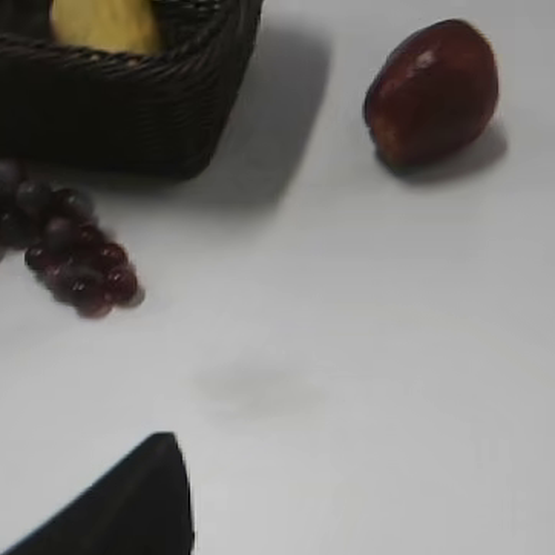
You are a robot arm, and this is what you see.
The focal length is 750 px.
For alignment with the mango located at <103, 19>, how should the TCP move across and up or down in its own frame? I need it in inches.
Move 6.1 inches to the left and 2.3 inches up.
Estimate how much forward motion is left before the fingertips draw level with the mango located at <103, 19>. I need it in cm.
38.3 centimeters from the fingertips.
